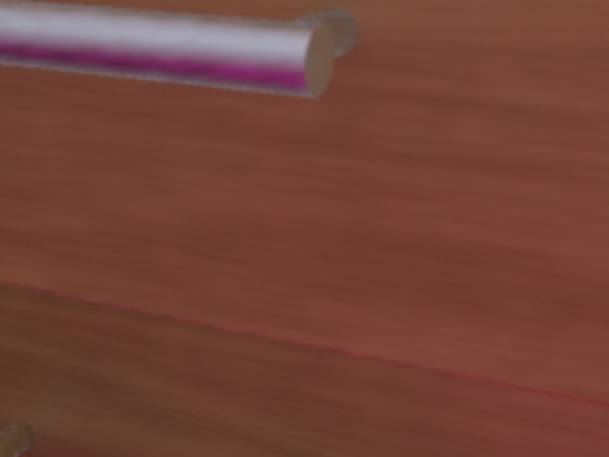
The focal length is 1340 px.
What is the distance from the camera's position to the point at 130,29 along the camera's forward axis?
0.688ft

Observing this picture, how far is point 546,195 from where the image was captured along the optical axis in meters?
0.23

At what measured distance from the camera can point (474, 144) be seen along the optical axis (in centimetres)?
22.8

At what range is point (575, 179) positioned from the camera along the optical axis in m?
0.22
